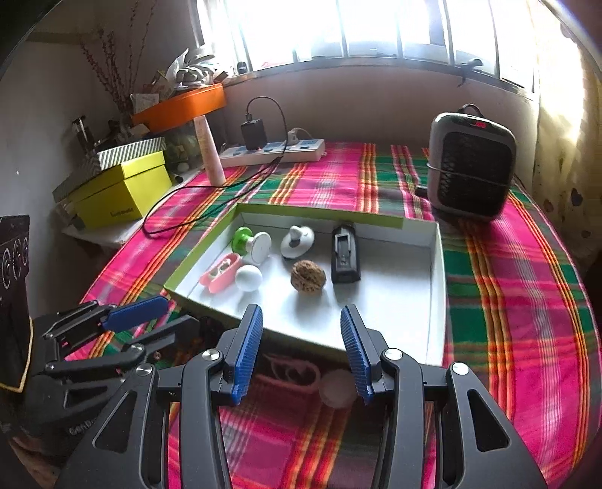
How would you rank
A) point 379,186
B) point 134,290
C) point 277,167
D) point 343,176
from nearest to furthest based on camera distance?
1. point 134,290
2. point 379,186
3. point 343,176
4. point 277,167

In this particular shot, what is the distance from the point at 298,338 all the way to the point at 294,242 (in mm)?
114

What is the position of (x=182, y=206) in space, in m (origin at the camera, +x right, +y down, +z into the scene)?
(-0.220, -0.087, 0.393)

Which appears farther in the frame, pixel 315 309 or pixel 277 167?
pixel 277 167

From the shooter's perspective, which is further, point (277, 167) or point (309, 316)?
point (277, 167)

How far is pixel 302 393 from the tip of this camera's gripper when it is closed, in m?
0.069

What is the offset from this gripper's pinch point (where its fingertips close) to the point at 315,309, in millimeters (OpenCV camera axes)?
(14, 13, 69)

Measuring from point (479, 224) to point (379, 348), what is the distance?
0.271 m

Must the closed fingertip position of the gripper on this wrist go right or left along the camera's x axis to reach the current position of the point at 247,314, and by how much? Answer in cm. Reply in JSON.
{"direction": "left", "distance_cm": 2.6}

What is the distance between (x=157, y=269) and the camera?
10.85 inches

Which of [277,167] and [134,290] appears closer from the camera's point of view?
[134,290]

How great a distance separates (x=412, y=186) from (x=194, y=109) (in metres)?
0.525

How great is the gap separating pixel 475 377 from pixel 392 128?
593 millimetres

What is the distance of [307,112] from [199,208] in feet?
1.298

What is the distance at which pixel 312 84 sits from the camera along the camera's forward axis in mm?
489

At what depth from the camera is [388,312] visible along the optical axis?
0.599 ft

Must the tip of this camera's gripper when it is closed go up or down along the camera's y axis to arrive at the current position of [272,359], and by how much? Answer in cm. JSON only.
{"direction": "down", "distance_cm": 4.2}

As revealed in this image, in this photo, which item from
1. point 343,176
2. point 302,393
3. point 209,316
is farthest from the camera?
point 343,176

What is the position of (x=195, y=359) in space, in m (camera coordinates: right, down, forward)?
(-0.038, 0.040, 0.073)

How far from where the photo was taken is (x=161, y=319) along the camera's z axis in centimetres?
21.4

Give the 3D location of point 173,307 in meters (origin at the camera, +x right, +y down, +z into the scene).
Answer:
(-0.137, 0.060, 0.223)

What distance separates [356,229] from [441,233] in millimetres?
110

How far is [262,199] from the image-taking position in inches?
13.78

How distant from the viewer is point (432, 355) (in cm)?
13.0

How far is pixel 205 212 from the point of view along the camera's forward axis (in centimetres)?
35.9

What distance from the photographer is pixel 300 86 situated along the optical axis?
1.642ft

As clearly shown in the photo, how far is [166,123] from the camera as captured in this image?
1.527ft
